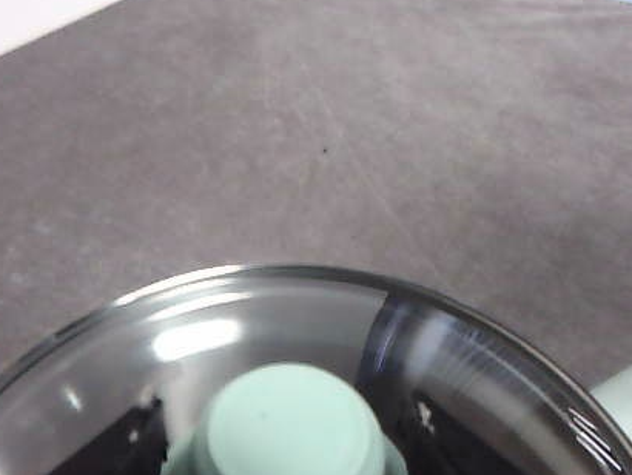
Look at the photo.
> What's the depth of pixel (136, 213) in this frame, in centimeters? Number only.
43.5
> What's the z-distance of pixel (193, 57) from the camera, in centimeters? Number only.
58.3
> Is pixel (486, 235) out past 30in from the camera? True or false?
false
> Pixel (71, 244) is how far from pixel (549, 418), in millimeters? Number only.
318
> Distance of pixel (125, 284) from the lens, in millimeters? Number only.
390
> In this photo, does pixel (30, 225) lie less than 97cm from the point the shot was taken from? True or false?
true
